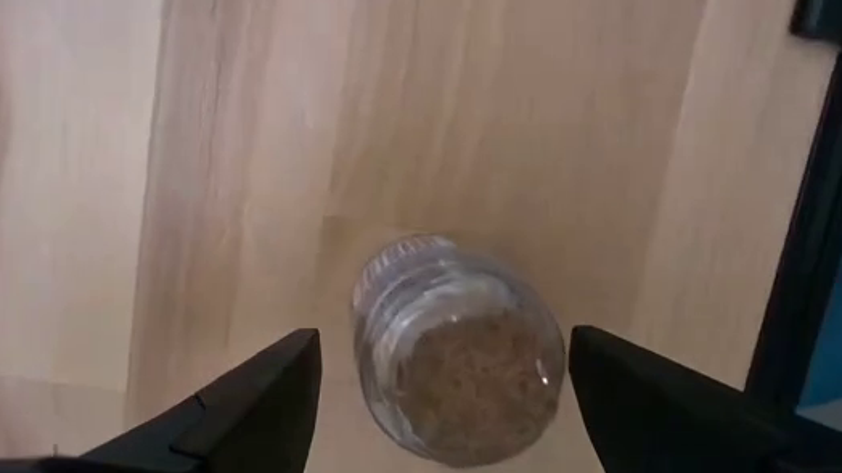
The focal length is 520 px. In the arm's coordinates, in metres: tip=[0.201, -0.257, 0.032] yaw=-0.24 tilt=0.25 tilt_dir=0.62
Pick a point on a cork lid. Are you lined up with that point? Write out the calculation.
Cork lid: pixel (465, 367)
Going straight down, the gripper lands at: (438, 353)
Error right in the image ~ -0.001 m
Error up in the image ~ 0.005 m (as if seen from straight overhead; perspective puts the point's pixel below the landing spot)
Image right, in the arm's axes = (cos(yaw), sin(yaw)) = (cos(-0.24), sin(-0.24)) = (0.971, -0.238)
Image up, in the arm's axes = (-sin(yaw), cos(yaw)) = (0.238, 0.971)
Move = error right * image right + error up * image up = -0.001 * (0.971, -0.238) + 0.005 * (0.238, 0.971) = (0.000, 0.005) m
Goal = tip + move = (0.201, -0.257) + (0.000, 0.005) = (0.201, -0.252) m
Length of the move = sqrt(0.000**2 + 0.005**2) = 0.005 m
Lined up (within 0.02 m)? 0.005 < 0.02, so yes
